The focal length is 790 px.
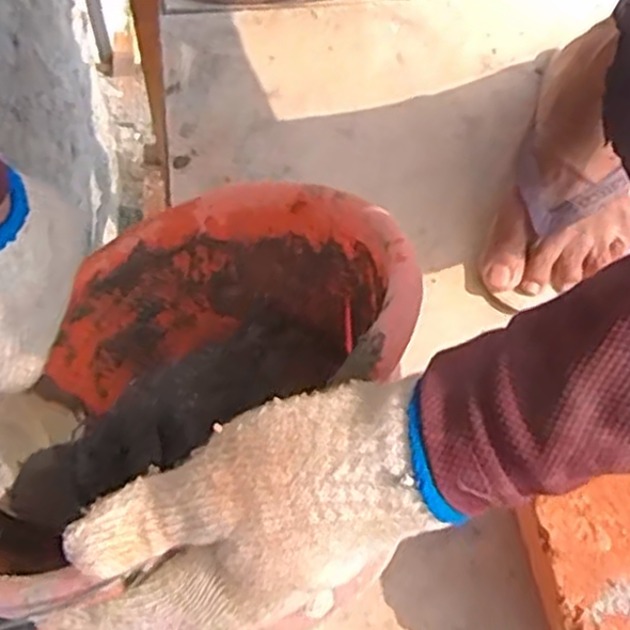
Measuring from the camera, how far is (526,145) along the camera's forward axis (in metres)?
0.593

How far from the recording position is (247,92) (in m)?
0.642

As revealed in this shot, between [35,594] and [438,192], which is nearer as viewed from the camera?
[35,594]

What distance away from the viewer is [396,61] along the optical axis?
0.658 m

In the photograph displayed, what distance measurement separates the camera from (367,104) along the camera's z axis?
0.645 m

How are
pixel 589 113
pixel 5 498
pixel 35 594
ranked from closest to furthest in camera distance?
1. pixel 35 594
2. pixel 5 498
3. pixel 589 113

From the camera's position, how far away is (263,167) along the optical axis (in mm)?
618

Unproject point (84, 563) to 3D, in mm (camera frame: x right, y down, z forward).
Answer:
(-80, 86, 279)

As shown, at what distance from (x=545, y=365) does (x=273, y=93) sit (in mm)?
447

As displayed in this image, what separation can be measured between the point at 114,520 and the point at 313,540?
73 mm

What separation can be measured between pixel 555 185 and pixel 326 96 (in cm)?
20.1

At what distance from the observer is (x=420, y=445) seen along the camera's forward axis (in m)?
0.256

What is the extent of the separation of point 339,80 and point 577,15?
22.5 centimetres

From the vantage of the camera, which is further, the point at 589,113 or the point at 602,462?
the point at 589,113

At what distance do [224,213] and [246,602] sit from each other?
9.37 inches

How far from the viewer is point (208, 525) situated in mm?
273

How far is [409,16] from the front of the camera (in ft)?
2.199

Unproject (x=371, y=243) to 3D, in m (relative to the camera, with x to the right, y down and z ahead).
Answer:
(0.030, -0.038, 0.417)

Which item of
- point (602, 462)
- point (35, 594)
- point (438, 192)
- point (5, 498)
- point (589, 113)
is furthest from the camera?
point (438, 192)

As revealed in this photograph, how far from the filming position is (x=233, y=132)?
2.053 feet

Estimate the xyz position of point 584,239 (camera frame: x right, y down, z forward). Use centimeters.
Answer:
(19.7, -5.5, 57.6)

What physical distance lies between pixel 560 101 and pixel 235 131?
0.818 feet

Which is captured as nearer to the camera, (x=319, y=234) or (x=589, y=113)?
(x=319, y=234)
